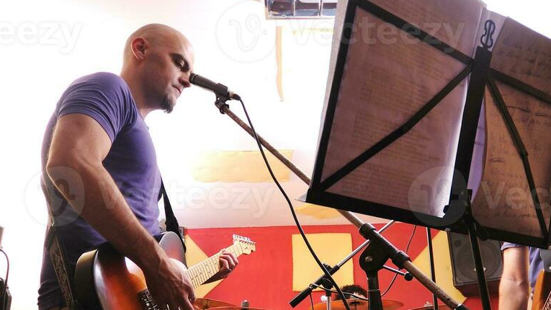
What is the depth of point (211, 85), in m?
1.688
